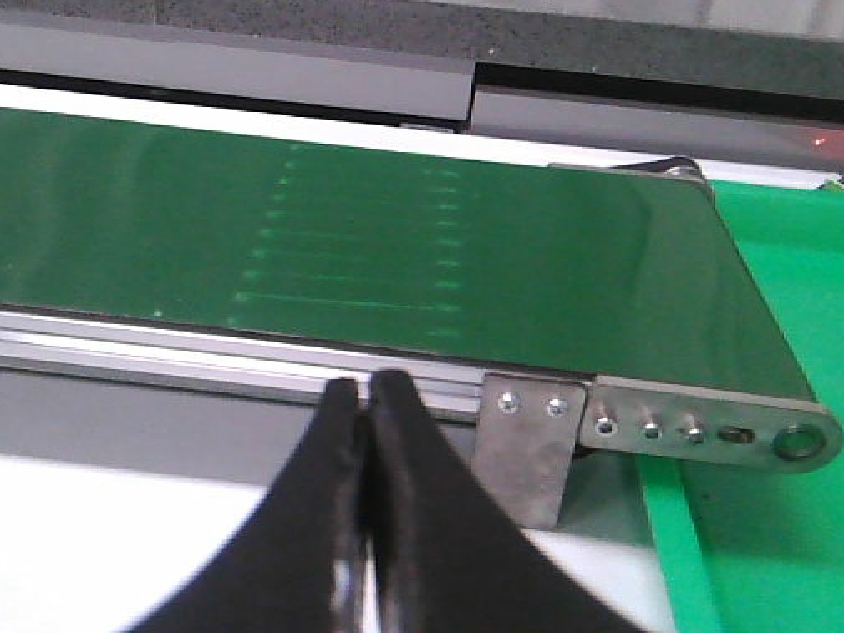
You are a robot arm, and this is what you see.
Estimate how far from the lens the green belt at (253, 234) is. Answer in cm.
32.9
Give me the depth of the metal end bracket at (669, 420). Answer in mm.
269
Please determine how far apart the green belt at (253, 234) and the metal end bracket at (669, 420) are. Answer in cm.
16.6
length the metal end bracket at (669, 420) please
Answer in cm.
8.2
